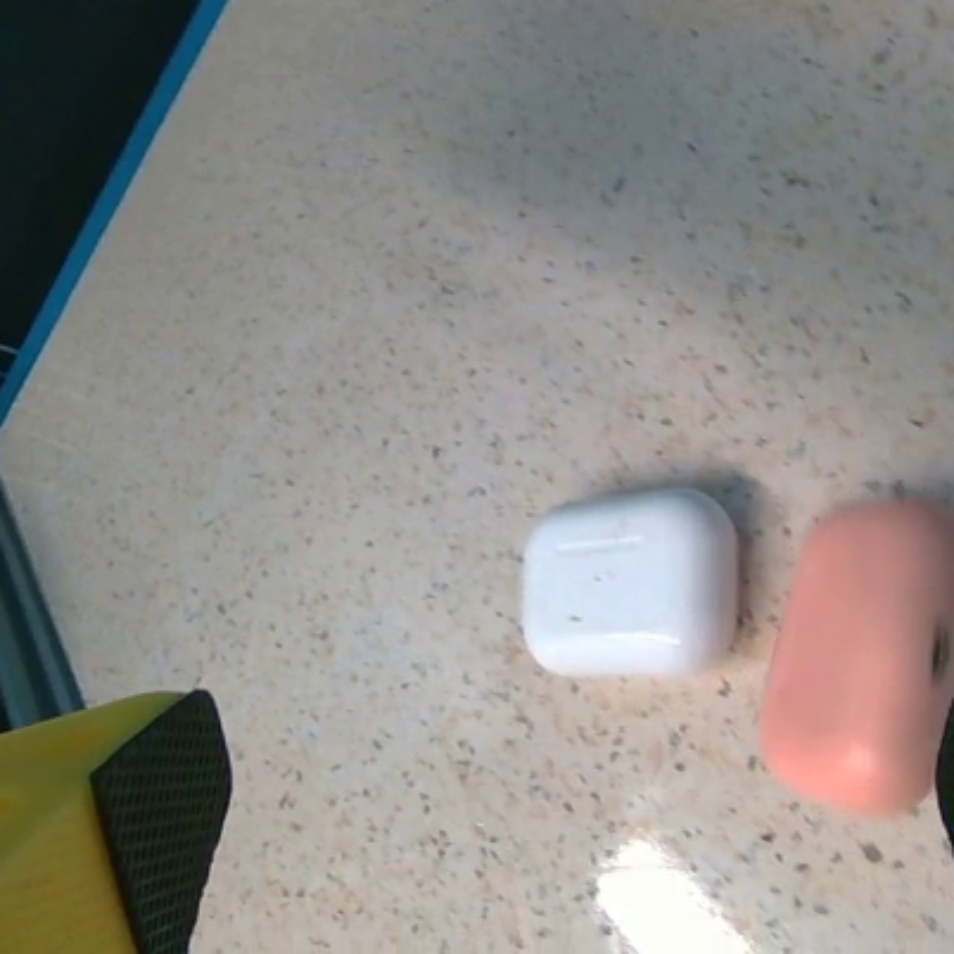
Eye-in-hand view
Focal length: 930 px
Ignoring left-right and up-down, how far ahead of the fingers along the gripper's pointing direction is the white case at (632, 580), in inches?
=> Estimated 4.2 inches.
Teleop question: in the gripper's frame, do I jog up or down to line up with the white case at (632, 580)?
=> It's down.
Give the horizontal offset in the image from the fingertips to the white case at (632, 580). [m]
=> Best guess: 0.014 metres to the right.
